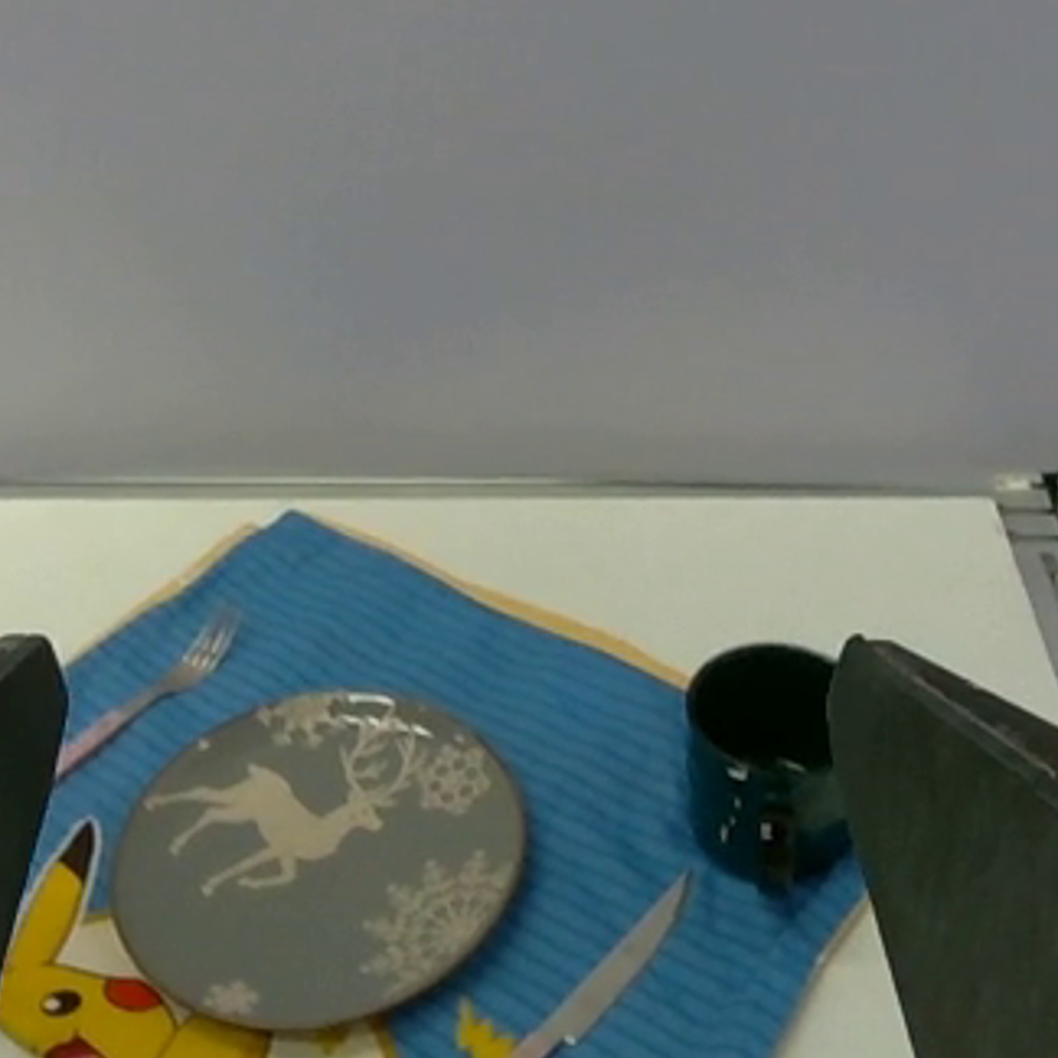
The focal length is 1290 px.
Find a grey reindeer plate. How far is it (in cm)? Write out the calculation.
Pixel: (311, 866)
Edge pixels: (148, 974), (487, 748)
Apparent span = √((487 − 148)² + (974 − 748)²) = 407 px
Real span ≈ 20.7 cm
Distance from the camera = focal length × real span / apparent span = 1290 × 20.7 / 407 = 65.6 cm
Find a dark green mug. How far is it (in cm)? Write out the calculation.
Pixel: (762, 791)
Edge pixels: (754, 645), (774, 889)
Apparent span = √((774 − 754)² + (889 − 645)²) = 245 px
Real span ≈ 11.9 cm
Distance from the camera = focal length × real span / apparent span = 1290 × 11.9 / 245 = 62.7 cm
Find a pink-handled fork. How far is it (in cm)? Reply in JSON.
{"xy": [220, 631], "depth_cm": 81.9}
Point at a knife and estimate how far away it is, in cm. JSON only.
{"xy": [631, 955], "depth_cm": 60.2}
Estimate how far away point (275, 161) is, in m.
0.83
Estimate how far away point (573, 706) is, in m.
0.74
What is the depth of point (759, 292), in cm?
84.1
